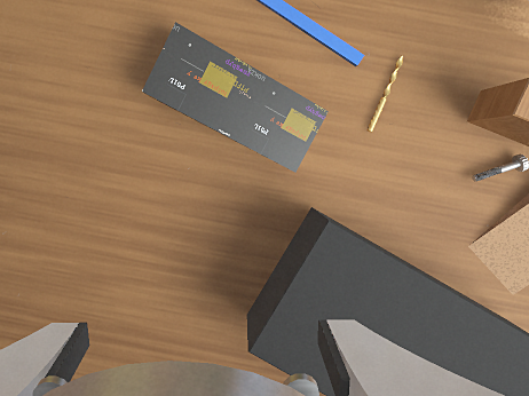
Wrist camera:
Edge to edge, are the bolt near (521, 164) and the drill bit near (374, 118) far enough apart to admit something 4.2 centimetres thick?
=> Yep
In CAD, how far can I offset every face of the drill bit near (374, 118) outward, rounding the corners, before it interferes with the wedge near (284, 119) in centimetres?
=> About 3.0 centimetres
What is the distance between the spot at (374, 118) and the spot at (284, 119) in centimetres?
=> About 6.4 centimetres
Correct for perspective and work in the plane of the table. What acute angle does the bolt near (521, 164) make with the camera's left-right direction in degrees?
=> About 19°
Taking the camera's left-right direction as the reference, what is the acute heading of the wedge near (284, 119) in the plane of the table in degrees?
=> About 28°
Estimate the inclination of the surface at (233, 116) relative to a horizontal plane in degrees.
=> About 13°
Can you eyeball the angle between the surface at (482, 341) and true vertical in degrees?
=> About 90°
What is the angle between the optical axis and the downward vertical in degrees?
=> About 7°
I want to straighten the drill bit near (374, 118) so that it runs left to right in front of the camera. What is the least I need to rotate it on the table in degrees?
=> About 67°
